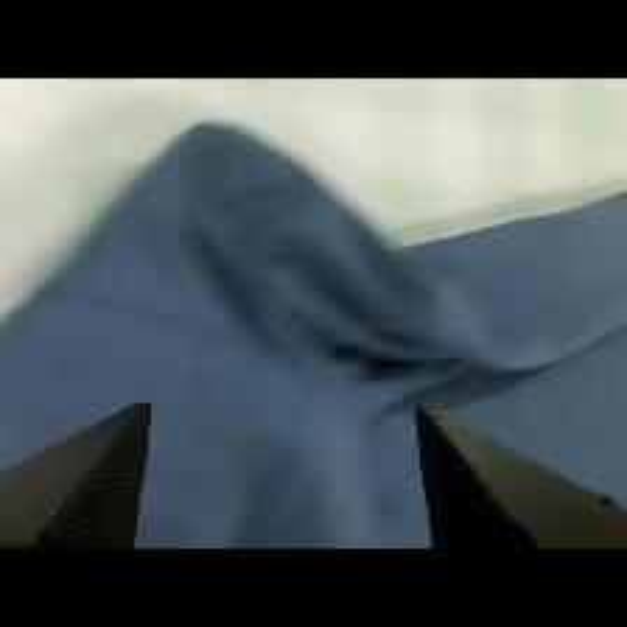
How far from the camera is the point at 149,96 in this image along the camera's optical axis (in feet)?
0.888

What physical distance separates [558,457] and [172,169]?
27.7 cm

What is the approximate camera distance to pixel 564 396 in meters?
0.396

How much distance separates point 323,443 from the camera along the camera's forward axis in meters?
0.317

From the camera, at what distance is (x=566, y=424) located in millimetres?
397

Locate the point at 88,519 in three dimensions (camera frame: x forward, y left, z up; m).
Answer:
(0.089, 0.027, -0.026)

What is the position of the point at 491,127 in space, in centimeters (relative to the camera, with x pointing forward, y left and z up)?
(36.2, -10.7, 10.6)

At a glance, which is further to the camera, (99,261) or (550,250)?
(550,250)

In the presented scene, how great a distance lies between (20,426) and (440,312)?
0.199m

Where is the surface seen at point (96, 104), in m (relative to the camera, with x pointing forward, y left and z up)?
(0.261, 0.076, 0.085)

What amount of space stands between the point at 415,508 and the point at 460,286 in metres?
0.117

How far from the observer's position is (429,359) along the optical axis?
1.121 ft

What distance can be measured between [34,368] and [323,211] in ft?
0.465

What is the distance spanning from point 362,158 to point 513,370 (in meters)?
0.146

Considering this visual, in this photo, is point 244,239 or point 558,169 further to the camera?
point 558,169

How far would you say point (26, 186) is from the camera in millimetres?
252

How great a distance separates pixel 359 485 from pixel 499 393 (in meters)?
0.101

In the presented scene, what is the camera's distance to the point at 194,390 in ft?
0.936

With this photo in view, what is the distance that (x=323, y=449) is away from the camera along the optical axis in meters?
0.317

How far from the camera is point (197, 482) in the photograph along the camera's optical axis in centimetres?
28.7

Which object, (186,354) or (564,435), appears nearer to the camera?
(186,354)
